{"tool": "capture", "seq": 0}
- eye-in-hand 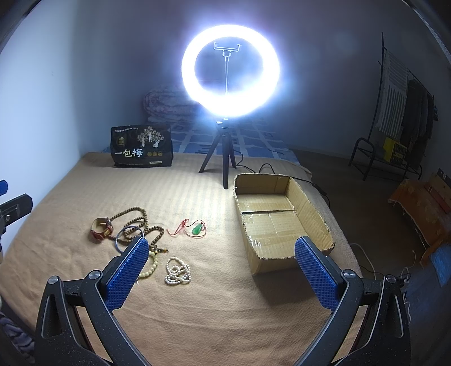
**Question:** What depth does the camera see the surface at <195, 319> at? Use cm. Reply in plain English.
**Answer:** Maybe 21.1 centimetres.

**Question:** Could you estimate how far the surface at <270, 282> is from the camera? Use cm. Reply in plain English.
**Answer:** The surface at <270, 282> sits about 27.3 centimetres away.

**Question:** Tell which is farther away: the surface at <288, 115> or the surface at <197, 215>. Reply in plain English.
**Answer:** That would be the surface at <288, 115>.

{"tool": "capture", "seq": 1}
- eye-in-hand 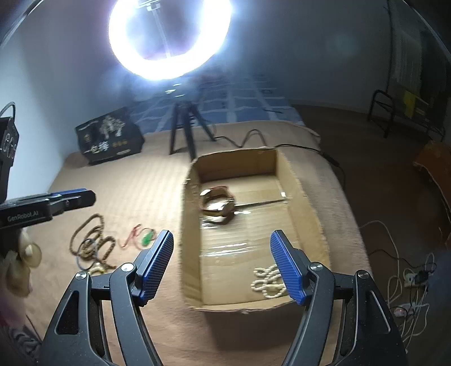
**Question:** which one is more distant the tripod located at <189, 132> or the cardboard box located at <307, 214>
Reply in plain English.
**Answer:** The tripod, by depth.

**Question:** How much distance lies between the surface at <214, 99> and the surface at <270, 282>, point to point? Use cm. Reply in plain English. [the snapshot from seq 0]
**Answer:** About 46.2 centimetres apart.

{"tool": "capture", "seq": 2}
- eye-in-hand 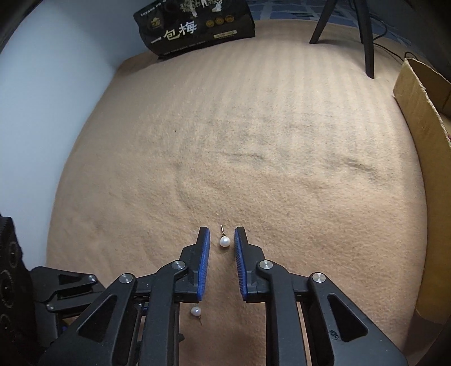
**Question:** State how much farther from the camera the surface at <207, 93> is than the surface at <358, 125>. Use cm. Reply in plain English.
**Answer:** Close to 8.2 centimetres.

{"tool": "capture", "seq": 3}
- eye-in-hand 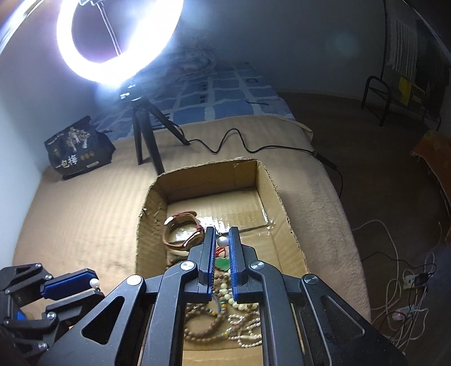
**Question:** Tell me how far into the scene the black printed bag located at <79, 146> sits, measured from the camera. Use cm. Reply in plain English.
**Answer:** It's 35.6 centimetres away.

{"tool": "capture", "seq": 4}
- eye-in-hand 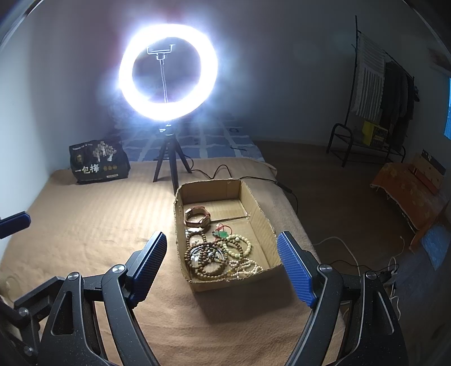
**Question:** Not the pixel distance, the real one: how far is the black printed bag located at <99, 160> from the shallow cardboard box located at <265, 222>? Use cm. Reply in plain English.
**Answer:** 57.3 centimetres

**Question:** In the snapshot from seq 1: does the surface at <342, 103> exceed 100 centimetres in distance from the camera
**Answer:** yes

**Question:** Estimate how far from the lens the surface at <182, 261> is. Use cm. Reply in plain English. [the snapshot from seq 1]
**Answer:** The surface at <182, 261> sits about 19.0 centimetres away.

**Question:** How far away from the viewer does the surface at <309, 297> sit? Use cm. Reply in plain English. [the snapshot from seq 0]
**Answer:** That's 23.9 centimetres.

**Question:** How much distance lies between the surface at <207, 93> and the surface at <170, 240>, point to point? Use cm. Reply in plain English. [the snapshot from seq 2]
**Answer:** Somewhere around 18.4 centimetres.

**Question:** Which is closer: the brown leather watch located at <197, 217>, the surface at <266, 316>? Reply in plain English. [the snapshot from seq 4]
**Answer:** The surface at <266, 316> is nearer the lens.

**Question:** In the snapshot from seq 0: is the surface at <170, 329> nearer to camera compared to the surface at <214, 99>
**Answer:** yes

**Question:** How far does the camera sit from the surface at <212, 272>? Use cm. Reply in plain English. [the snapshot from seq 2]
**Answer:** Roughly 13.0 centimetres.

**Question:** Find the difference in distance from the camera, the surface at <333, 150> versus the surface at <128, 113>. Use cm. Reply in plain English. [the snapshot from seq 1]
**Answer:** Approximately 50.5 centimetres.

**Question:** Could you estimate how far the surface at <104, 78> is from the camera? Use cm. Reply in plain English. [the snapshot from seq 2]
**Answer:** About 38.5 centimetres.

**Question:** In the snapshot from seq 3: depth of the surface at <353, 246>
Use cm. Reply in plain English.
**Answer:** Depth: 20.7 centimetres.

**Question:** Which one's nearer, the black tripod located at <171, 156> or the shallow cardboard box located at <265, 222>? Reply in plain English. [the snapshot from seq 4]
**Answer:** The shallow cardboard box sits closer.

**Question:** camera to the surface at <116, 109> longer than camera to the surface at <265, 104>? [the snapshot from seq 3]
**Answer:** yes

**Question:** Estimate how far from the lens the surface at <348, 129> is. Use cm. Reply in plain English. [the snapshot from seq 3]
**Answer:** The camera is 93.4 centimetres from the surface at <348, 129>.

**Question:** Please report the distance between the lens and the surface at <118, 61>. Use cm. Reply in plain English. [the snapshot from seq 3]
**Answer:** It's 18.3 centimetres away.

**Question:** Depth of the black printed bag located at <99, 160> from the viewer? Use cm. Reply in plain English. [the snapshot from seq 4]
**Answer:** Looks like 49.9 centimetres.

